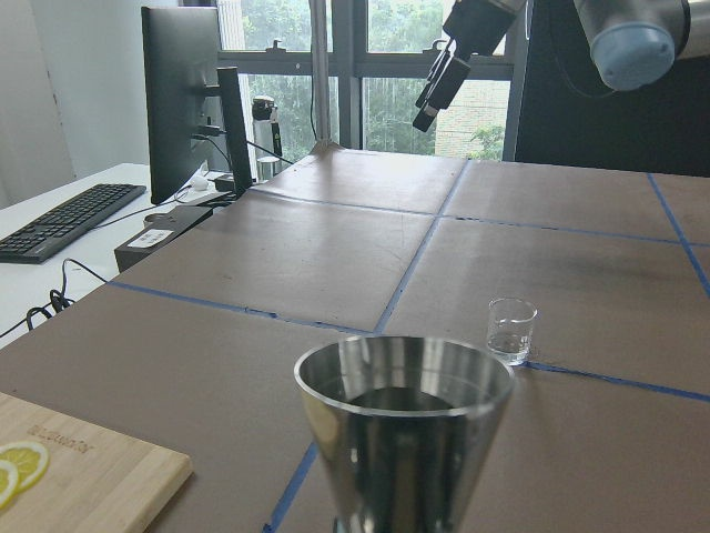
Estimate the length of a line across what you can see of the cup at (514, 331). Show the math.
True size ≈ 4.6 cm
Edge pixels: (487, 328), (531, 333)
Apparent size = √((531 - 487)² + (333 - 328)²) = 44 px
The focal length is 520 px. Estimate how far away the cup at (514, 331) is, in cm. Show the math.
Depth = focal length × true size / apparent size = 520 × 4.6 / 44 = 54.4 cm
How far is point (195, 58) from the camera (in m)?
1.019
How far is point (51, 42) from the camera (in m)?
1.964
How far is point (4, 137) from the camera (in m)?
2.148
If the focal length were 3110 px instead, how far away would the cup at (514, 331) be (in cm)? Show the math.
Depth = focal length × true size / apparent size = 3110 × 4.6 / 44 = 325.1 cm
